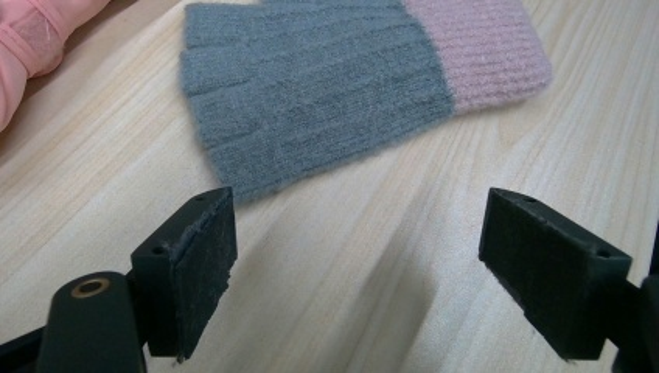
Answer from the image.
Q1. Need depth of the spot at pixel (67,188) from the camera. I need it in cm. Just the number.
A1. 12

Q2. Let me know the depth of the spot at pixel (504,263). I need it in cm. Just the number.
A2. 9

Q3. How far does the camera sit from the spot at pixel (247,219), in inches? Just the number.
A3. 5

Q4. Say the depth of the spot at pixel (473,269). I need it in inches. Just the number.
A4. 5

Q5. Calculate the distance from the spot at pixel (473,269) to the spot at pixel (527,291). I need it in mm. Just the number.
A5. 46

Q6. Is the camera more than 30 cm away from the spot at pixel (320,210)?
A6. nope

